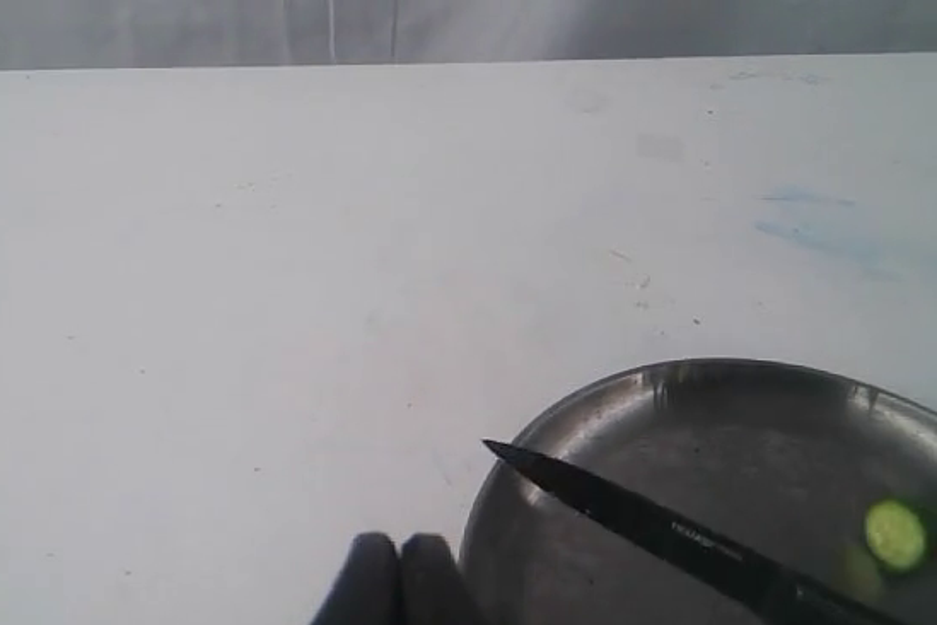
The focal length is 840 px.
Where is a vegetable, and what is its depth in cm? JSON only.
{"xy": [893, 525], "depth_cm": 33.2}
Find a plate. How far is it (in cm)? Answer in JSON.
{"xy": [775, 453], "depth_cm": 37.6}
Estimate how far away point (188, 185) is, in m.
0.520
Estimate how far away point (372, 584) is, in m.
0.098
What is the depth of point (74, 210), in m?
0.496
